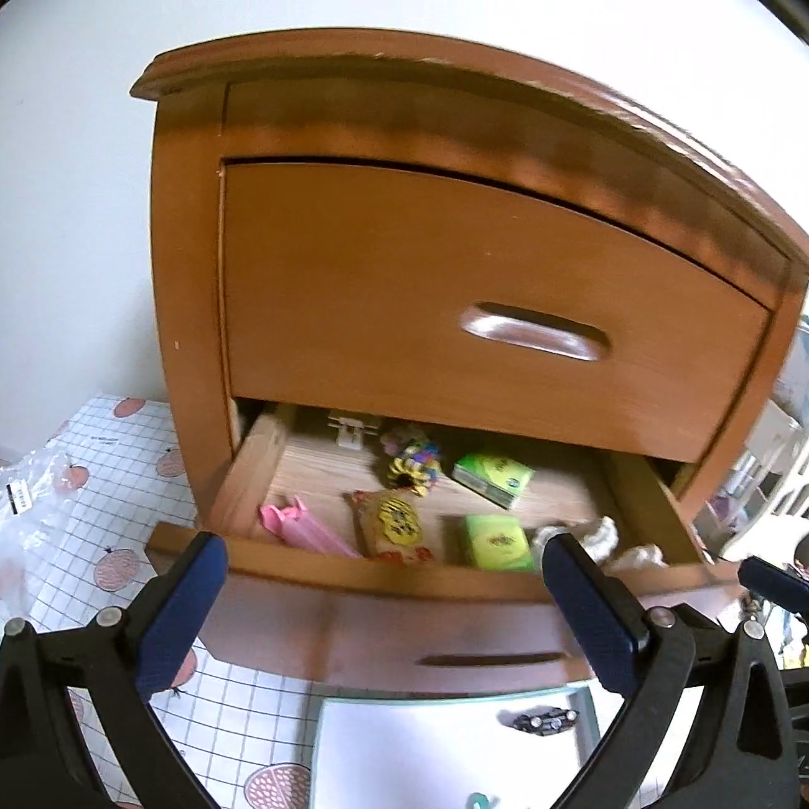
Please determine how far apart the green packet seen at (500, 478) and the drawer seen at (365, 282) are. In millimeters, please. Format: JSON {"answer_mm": 214}
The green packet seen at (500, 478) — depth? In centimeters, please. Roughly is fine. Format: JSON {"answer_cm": 33}
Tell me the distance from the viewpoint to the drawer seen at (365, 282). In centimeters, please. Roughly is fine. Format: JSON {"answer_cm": 19}
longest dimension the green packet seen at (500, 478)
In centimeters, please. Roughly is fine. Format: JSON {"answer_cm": 6}
